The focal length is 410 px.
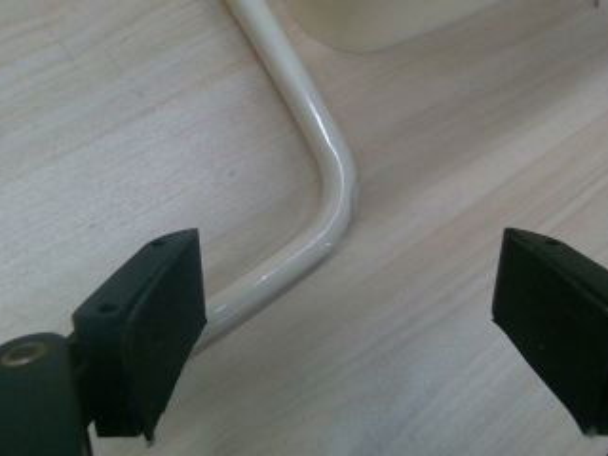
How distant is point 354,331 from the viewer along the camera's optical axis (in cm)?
13.8

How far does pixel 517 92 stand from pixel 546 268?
0.111 metres

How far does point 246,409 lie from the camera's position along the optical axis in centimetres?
12.8

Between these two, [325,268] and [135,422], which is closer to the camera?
[135,422]

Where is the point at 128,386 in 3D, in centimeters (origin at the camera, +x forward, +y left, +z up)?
(6.5, 2.8, -2.5)

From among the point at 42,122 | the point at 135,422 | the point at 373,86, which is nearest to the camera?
the point at 135,422

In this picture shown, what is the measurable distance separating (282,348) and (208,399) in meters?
0.027

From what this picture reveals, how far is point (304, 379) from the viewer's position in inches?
5.23

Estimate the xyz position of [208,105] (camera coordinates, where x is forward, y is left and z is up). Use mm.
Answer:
(136, 31, 40)

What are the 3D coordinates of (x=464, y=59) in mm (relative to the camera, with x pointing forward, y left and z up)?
(159, -62, 65)

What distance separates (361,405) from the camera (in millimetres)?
136

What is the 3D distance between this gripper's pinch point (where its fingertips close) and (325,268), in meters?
0.026

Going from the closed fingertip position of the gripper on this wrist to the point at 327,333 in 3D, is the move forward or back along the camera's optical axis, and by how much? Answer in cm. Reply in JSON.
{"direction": "forward", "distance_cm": 2.3}

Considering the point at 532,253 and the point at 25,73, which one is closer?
the point at 532,253

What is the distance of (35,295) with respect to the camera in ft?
0.390

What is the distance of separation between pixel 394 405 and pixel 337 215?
0.067 metres

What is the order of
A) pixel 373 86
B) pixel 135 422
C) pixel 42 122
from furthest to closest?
pixel 373 86
pixel 42 122
pixel 135 422

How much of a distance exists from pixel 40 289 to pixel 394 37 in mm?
146

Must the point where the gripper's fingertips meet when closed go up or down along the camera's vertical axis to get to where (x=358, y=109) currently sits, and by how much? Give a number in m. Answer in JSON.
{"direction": "up", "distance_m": 0.050}

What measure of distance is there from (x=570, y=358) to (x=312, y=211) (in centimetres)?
8.5

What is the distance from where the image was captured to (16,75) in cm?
12.4

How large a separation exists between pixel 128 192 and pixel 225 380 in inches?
2.57

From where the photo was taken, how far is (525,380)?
0.492 ft

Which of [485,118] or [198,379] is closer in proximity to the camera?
[198,379]

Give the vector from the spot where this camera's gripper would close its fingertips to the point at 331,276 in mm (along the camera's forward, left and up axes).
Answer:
(25, 2, -9)

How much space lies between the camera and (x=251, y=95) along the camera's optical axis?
13.9 centimetres

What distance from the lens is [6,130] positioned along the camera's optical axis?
0.122 m
